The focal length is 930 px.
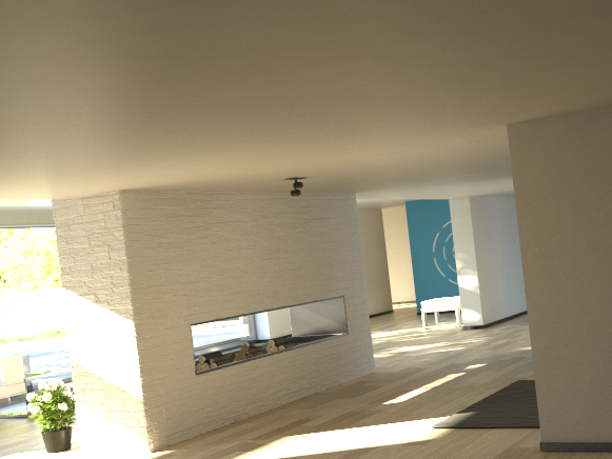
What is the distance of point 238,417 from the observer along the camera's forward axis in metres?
7.84

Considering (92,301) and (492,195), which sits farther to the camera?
(492,195)

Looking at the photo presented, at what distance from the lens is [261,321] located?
51.1ft

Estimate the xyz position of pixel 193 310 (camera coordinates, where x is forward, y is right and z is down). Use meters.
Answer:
(7.49, -0.90, 0.65)

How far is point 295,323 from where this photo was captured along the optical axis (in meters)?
9.96

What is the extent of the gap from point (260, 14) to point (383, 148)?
3.65 meters

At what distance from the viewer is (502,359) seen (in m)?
9.88

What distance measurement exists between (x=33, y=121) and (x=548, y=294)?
3.11 m

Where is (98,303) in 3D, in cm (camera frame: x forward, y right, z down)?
(705, -156, 56)

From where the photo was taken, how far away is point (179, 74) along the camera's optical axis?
3174mm

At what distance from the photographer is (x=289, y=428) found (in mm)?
7189

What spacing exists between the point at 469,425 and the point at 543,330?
1.28 metres

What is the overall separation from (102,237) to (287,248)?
2.23m

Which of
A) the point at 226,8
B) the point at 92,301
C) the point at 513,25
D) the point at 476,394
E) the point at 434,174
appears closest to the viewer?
the point at 226,8

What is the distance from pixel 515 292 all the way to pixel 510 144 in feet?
32.3

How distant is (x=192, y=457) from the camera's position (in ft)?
21.4

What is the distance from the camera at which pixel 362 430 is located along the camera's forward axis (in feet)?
22.3

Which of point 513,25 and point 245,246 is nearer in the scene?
point 513,25

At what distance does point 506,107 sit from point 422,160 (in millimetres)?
2403

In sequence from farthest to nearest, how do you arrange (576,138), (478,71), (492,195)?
1. (492,195)
2. (576,138)
3. (478,71)

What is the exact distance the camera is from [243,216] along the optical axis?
8.25 metres

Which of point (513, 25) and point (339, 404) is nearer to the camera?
point (513, 25)

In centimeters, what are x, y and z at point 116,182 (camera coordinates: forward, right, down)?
(638, -128, -32)
